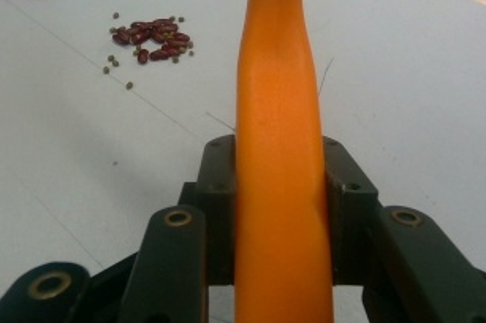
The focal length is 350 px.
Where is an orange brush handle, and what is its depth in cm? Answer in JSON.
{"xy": [284, 263], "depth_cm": 7.7}
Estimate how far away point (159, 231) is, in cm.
6.7
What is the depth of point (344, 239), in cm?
7.8
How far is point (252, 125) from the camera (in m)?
0.094
